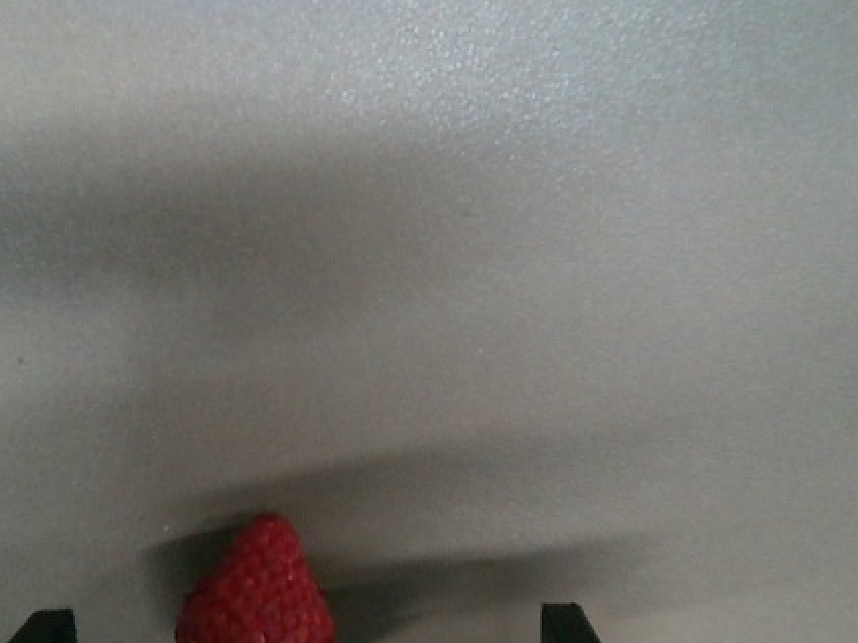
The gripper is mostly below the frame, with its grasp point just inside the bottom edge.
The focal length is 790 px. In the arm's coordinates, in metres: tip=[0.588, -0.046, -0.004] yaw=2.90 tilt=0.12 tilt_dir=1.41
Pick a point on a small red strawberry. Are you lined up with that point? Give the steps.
Small red strawberry: at (256, 625)
Going straight down, the gripper lands at: (310, 619)
Error right in the image ≈ -0.009 m
Error up in the image ≈ 0.010 m
Image right, in the arm's axes = (cos(yaw), sin(yaw)) = (cos(2.90), sin(2.90)) = (-0.971, 0.239)
Image up, in the arm's axes = (-sin(yaw), cos(yaw)) = (-0.239, -0.971)
Move = error right · image right + error up · image up = -0.009 · (-0.971, 0.239) + 0.010 · (-0.239, -0.971) = (0.006, -0.012) m
Goal = tip + move = (0.588, -0.046) + (0.006, -0.012) = (0.594, -0.058) m
Distance to move = √(0.006² + (-0.012)²) = 0.013 m
Lined up (within 0.02 m)? 0.013 < 0.02, so yes
